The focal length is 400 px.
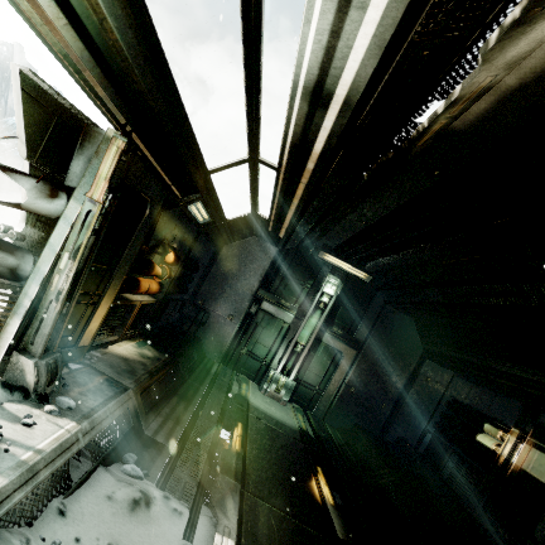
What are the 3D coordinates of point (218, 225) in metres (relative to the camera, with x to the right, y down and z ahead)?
(-1.29, -1.08, 9.31)

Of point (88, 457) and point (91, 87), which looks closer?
point (91, 87)

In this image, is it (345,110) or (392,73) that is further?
(345,110)

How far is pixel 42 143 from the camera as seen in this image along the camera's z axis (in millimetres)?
3639

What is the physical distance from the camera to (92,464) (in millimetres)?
3758

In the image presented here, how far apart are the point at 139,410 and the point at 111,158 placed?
11.6 feet

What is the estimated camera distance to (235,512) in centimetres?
460

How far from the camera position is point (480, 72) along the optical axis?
3117mm

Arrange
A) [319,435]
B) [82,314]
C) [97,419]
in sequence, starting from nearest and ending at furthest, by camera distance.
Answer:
[97,419]
[82,314]
[319,435]

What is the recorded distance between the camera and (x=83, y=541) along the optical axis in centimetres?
287

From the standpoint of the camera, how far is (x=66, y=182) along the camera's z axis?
12.6 feet

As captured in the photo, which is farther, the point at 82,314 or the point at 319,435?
the point at 319,435

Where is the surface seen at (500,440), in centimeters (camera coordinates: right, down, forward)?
(516, 391, 987)

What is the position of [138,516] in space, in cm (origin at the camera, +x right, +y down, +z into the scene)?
(-125, 226, 353)

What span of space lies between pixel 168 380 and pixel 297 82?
5.80 m

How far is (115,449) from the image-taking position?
4.30 meters

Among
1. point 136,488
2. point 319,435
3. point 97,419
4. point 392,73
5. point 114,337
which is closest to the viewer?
point 392,73

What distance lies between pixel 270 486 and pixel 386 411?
7533mm

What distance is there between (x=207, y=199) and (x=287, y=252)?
20.0ft

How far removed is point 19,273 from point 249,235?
8.70 metres

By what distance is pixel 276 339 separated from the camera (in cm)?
1257

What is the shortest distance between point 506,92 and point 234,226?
7.19 meters

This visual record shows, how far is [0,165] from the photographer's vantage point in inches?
137
